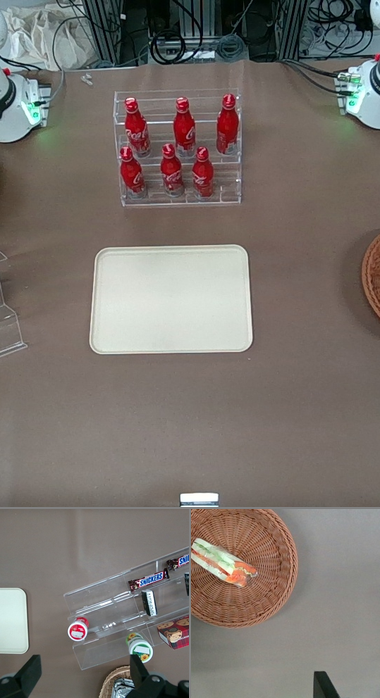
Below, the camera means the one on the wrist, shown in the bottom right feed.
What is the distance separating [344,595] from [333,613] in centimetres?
5.2

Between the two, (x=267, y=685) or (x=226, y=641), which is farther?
(x=267, y=685)

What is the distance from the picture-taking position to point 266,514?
52.3cm

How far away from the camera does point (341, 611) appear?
648 millimetres

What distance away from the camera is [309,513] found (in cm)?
57.0

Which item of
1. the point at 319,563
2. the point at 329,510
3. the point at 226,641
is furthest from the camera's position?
the point at 226,641

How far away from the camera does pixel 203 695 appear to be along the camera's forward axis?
707 mm

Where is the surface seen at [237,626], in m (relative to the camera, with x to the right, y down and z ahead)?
(-0.112, 0.054, 0.590)

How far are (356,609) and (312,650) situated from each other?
155mm

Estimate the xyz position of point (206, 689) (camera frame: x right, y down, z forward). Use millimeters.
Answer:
(-220, 238, 703)

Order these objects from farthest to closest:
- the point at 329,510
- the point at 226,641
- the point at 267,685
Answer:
the point at 267,685, the point at 226,641, the point at 329,510

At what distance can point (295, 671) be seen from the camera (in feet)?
2.285

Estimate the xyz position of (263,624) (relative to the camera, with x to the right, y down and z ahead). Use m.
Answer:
(-0.056, 0.054, 0.650)

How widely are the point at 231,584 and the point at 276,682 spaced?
0.983 feet

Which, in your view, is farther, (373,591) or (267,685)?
(267,685)

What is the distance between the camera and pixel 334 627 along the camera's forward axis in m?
0.662

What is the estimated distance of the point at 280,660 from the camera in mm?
685

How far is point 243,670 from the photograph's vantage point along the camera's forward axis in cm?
68.9

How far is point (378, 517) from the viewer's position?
0.580 meters

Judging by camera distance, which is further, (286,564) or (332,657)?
(332,657)

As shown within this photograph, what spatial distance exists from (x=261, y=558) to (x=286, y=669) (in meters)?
0.308

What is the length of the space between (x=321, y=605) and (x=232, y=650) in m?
0.261

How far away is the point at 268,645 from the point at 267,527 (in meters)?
0.302
